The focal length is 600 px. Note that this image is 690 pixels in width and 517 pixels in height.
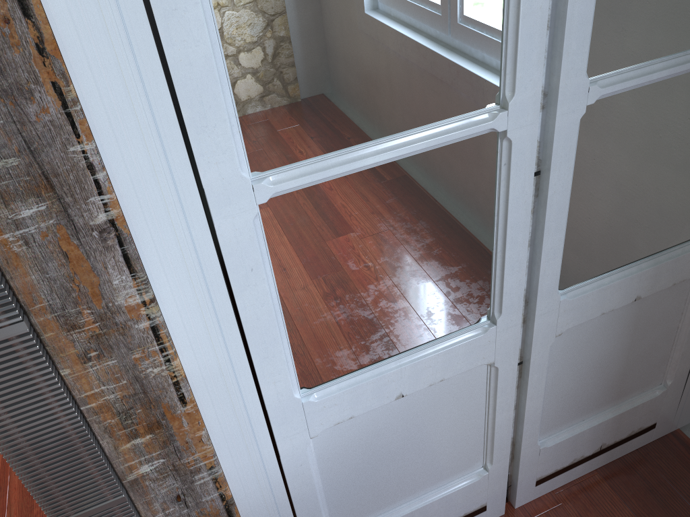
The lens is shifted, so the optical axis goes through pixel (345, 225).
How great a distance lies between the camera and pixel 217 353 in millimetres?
922

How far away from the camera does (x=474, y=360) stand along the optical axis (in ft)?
3.88

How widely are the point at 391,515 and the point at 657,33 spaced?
3.74 feet

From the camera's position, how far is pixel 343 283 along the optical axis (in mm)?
966

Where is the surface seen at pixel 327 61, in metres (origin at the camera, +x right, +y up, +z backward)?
(-0.02, 0.21, -0.76)

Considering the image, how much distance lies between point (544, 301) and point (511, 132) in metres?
0.41

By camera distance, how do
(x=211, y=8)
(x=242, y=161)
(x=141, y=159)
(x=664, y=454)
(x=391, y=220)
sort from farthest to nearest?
1. (x=664, y=454)
2. (x=391, y=220)
3. (x=242, y=161)
4. (x=141, y=159)
5. (x=211, y=8)

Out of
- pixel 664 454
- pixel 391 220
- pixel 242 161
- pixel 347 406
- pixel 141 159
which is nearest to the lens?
pixel 141 159

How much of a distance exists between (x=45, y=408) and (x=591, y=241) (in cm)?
98

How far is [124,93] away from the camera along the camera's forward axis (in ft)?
2.21

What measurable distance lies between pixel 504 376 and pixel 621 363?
0.39 m

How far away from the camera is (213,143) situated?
2.44ft

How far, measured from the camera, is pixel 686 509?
1.55 m

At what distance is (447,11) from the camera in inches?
31.1

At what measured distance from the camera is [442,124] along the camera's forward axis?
34.7 inches

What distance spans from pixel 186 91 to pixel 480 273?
63cm

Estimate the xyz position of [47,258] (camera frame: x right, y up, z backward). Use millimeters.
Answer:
(-364, -41, -730)

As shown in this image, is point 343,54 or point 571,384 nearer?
point 343,54

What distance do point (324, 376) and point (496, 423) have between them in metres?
0.50

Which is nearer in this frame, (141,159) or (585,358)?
(141,159)

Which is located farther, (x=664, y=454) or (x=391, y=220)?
(x=664, y=454)

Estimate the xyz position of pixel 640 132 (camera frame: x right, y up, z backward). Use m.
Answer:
(0.52, 0.16, -1.05)

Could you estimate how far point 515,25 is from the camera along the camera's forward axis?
0.83m
